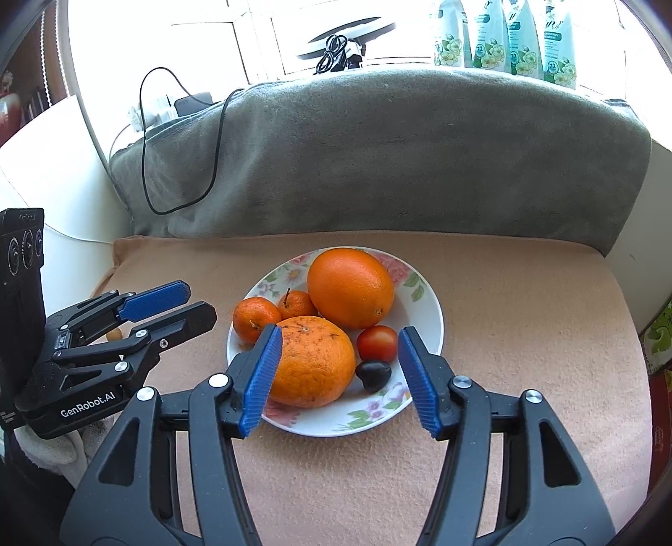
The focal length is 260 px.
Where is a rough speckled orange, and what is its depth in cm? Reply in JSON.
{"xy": [313, 368], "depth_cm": 14.6}
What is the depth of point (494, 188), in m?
0.21
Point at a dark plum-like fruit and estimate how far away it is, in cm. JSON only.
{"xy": [373, 375], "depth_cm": 16.5}
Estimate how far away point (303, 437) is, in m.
0.16
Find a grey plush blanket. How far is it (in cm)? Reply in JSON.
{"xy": [378, 160], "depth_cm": 22.5}
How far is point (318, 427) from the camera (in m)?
0.15
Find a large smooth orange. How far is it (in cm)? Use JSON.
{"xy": [351, 288], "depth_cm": 18.9}
